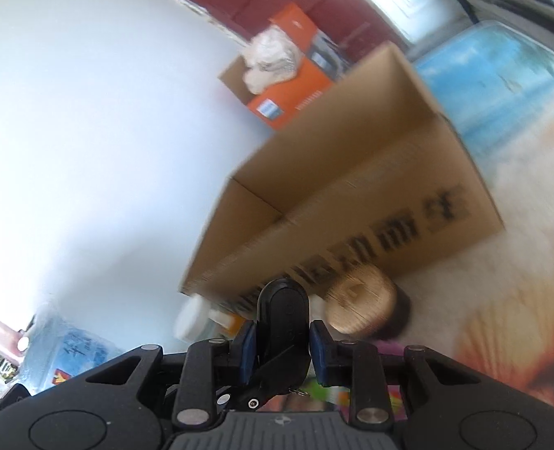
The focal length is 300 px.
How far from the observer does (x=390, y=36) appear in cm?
159.1

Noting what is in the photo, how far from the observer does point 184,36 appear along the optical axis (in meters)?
1.49

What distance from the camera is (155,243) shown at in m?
0.95

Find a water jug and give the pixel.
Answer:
[63, 352]

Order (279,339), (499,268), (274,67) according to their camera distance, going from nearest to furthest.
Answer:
(279,339) → (499,268) → (274,67)

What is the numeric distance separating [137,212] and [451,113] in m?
0.93

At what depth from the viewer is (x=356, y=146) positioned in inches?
15.15

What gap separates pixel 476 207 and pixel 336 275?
0.413ft

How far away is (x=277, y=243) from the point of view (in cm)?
23.0

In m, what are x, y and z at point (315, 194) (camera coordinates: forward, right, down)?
(0.456, 0.057, -0.045)

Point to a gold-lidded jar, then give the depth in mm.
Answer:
(362, 303), 204 mm

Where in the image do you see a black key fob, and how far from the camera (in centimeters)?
(284, 324), 12.4 centimeters

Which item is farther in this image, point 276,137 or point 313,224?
point 276,137

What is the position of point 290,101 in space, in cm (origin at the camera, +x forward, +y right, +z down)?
(133.3, 5.9, -56.4)

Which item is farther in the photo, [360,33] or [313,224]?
[360,33]

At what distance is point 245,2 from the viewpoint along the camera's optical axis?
1.60 m

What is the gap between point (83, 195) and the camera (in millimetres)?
843

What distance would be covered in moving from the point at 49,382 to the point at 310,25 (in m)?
1.67

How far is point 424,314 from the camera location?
0.20 metres

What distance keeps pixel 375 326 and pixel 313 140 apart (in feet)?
0.87
